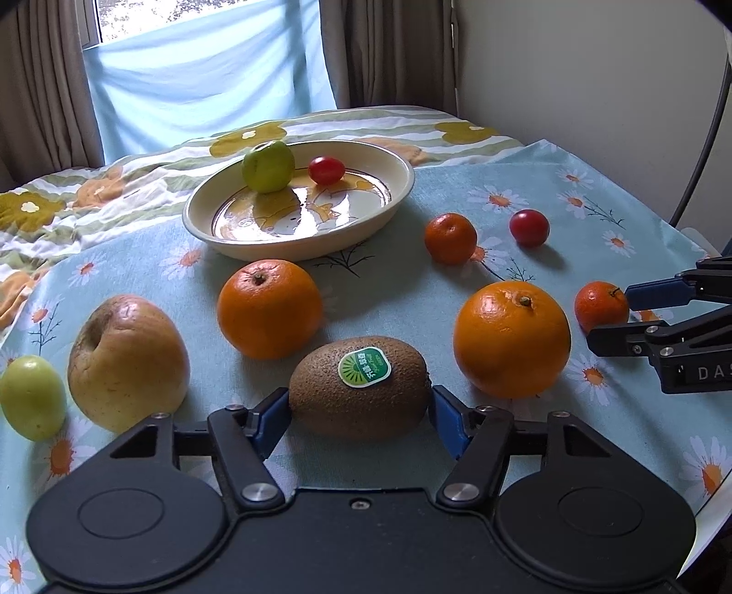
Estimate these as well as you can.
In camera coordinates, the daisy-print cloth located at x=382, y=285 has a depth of 224 mm.
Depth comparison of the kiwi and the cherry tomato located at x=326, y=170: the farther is the cherry tomato.
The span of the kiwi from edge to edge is 59 mm.
